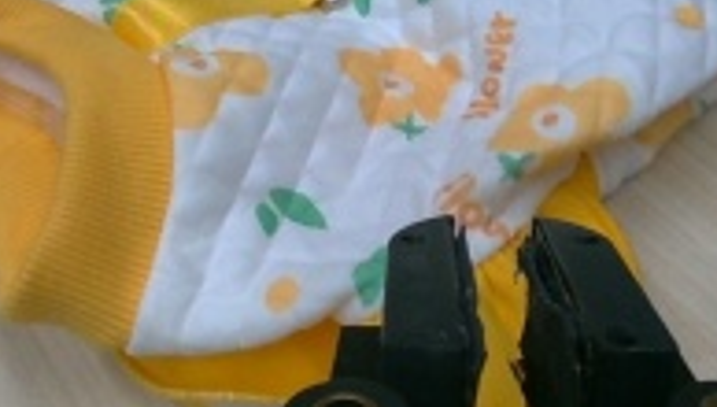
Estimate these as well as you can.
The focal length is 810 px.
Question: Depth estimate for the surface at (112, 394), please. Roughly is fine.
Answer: Somewhere near 17cm.

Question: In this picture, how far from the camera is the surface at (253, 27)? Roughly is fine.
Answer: It's 19cm away.

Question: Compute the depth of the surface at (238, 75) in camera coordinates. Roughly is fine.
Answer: The camera is 17cm from the surface at (238, 75).

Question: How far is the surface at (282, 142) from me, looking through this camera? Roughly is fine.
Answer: Roughly 17cm from the viewpoint.

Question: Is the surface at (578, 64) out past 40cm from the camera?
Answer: no

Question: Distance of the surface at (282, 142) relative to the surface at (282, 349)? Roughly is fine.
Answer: 4cm or so.

